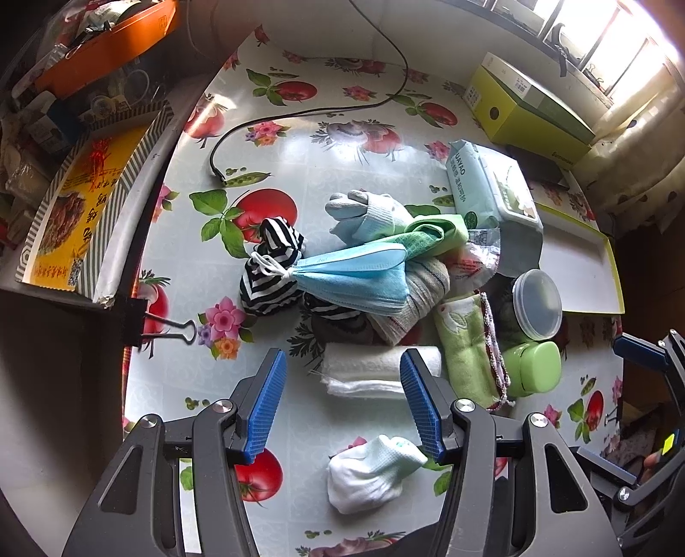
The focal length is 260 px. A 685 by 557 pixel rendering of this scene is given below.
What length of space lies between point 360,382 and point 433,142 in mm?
340

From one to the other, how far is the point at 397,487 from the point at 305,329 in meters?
0.17

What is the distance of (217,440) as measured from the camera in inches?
2.39

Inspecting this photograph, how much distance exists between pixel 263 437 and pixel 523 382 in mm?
229

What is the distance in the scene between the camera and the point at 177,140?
12.16 inches

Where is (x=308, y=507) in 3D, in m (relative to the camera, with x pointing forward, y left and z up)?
(0.180, 0.030, -0.203)

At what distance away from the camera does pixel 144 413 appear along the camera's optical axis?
0.599ft

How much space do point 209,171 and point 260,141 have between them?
0.252 ft

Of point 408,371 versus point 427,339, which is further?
point 427,339

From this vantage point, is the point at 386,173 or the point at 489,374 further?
the point at 386,173

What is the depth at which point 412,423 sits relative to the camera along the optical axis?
0.21 metres

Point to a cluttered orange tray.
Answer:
(107, 46)

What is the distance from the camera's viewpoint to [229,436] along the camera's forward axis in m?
0.07

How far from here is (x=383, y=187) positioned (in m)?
0.29

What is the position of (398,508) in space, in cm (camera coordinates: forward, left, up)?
(18.5, -5.7, -21.6)

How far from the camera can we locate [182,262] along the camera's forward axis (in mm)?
235

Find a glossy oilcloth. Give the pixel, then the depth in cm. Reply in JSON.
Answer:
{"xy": [308, 142], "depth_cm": 29.9}

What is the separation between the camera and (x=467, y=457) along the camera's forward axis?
0.05 meters
